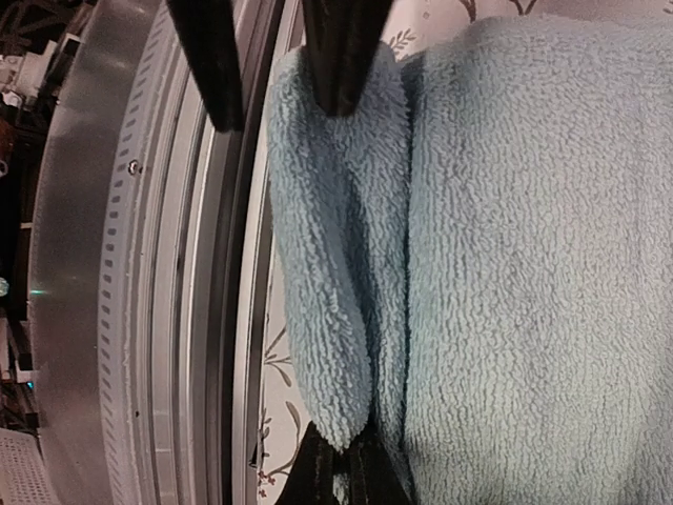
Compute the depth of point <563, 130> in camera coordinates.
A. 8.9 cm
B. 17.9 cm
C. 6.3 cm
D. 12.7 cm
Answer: C. 6.3 cm
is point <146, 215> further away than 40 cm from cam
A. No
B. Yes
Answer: A. No
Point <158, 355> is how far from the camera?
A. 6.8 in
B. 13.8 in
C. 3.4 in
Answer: A. 6.8 in
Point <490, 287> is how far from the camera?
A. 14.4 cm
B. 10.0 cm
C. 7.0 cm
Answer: C. 7.0 cm
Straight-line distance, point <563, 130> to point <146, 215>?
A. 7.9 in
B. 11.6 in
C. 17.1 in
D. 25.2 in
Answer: A. 7.9 in
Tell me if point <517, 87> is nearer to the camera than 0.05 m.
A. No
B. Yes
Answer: A. No
